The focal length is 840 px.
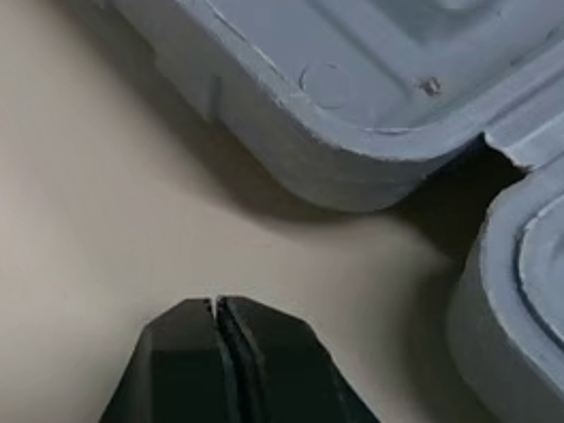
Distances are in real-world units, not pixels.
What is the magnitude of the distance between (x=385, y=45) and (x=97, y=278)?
0.055 metres

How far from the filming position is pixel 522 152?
104mm

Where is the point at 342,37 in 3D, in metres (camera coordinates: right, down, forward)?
(0.008, -0.025, 0.126)

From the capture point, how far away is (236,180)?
4.44 inches

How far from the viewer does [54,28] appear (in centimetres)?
12.1

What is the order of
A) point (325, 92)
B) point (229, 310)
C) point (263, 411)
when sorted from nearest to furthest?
point (263, 411), point (229, 310), point (325, 92)

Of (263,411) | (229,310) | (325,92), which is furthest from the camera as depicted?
(325,92)

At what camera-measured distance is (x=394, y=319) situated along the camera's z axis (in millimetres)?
105

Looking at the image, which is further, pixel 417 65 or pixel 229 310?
pixel 417 65

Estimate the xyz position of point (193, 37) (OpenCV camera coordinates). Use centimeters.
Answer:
(-1.2, -2.3, 11.0)

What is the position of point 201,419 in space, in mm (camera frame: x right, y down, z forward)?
(-7, 17, 69)

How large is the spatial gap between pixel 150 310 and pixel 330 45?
0.048 meters

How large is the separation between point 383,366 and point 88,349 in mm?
35

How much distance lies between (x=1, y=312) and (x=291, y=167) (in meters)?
0.041

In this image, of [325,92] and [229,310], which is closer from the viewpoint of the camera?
[229,310]

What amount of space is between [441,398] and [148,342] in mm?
36

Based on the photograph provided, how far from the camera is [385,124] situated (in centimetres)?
12.0

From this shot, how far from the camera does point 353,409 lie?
7.3 cm

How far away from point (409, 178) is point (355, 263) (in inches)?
0.49

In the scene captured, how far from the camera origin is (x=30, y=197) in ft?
0.350

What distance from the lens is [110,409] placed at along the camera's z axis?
78mm

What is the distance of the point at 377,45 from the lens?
0.126 metres
